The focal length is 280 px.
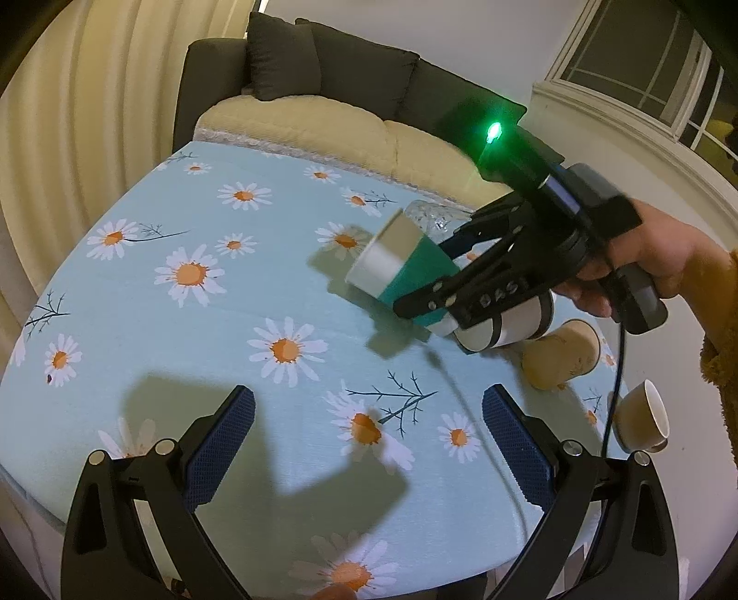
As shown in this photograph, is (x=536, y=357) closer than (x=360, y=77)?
Yes

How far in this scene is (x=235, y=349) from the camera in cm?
17.4

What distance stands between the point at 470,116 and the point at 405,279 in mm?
1152

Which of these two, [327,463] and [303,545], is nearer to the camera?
[303,545]

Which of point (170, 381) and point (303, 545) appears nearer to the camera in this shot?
point (303, 545)

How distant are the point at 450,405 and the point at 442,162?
2.546 feet

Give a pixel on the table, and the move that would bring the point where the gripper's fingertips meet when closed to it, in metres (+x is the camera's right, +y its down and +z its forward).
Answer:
(139, 300), offset (-0.173, -0.041, 0.031)

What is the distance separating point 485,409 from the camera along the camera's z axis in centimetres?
10.6

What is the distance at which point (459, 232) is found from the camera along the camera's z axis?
22.5 cm

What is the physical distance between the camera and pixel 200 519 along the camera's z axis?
100 millimetres

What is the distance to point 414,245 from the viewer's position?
209 mm

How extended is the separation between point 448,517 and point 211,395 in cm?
17.1

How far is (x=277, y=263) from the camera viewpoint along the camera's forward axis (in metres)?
0.24

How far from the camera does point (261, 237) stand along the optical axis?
0.826 feet

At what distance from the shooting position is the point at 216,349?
16.8 centimetres

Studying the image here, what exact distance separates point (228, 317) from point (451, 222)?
0.23m

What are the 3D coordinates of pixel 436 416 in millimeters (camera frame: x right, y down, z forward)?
(48, 79, 197)

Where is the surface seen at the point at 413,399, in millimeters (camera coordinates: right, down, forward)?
(31, 66, 201)
